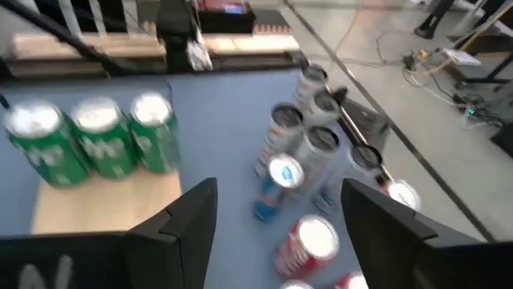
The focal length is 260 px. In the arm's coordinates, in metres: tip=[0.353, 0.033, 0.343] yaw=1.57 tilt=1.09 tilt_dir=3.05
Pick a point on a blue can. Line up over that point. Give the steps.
Blue can: pixel (279, 185)
Where the gripper would land: below the picture
Error right in the picture ≈ 0.052 m
Error up in the picture ≈ 0.145 m
Picture right, in the arm's axes = (cos(yaw), sin(yaw)) = (cos(1.57), sin(1.57)) = (0.001, 1.000)
Picture up, in the arm's axes = (-sin(yaw), cos(yaw)) = (-1.000, 0.001)
Move = error right × picture right + error up × picture up = 0.052 × (0.001, 1.000) + 0.145 × (-1.000, 0.001) = (-0.145, 0.052) m
New position = tip + move = (0.353, 0.033) + (-0.145, 0.052) = (0.208, 0.085) m
Distance to move = √((-0.145)² + 0.052²) = 0.154 m
Lined up to begin with (within 0.02 m)? 0.154 ≥ 0.02, so no
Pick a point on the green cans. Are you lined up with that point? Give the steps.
Green cans: pixel (97, 140)
Where the gripper would land: below the picture
Error right in the picture ≈ -0.190 m
Error up in the picture ≈ 0.161 m
Picture right, in the arm's axes = (cos(yaw), sin(yaw)) = (cos(1.57), sin(1.57)) = (0.001, 1.000)
Picture up, in the arm's axes = (-sin(yaw), cos(yaw)) = (-1.000, 0.001)
Move = error right × picture right + error up × picture up = -0.190 × (0.001, 1.000) + 0.161 × (-1.000, 0.001) = (-0.161, -0.190) m
New position = tip + move = (0.353, 0.033) + (-0.161, -0.190) = (0.192, -0.157) m
Distance to move = √((-0.161)² + (-0.190)²) = 0.249 m
Lined up (within 0.02 m)? 0.249 ≥ 0.02, so no
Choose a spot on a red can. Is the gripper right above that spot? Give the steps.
Red can: pixel (309, 240)
Where the gripper would land: below the picture
Error right in the picture ≈ 0.091 m
Error up in the picture ≈ 0.072 m
Picture right, in the arm's axes = (cos(yaw), sin(yaw)) = (cos(1.57), sin(1.57)) = (0.001, 1.000)
Picture up, in the arm's axes = (-sin(yaw), cos(yaw)) = (-1.000, 0.001)
Move = error right × picture right + error up × picture up = 0.091 × (0.001, 1.000) + 0.072 × (-1.000, 0.001) = (-0.072, 0.091) m
New position = tip + move = (0.353, 0.033) + (-0.072, 0.091) = (0.281, 0.124) m
Distance to move = √((-0.072)² + 0.091²) = 0.116 m
Lined up (within 0.02 m)? 0.116 ≥ 0.02, so no
